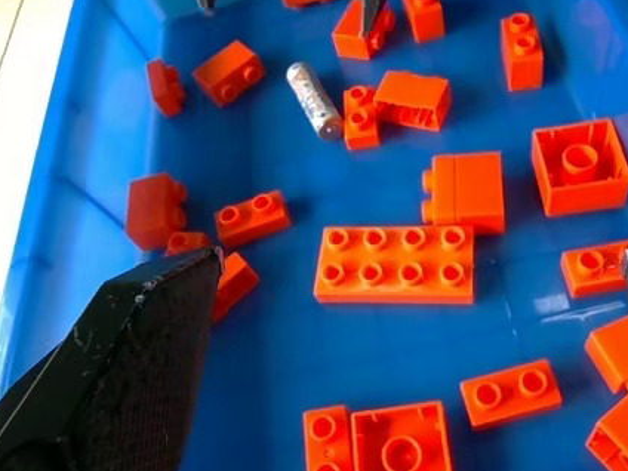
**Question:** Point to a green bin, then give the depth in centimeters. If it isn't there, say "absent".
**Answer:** absent

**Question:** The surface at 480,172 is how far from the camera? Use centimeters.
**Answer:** Around 21.5 cm

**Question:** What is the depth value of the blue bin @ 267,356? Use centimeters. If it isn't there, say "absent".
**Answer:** Around 21.4 cm

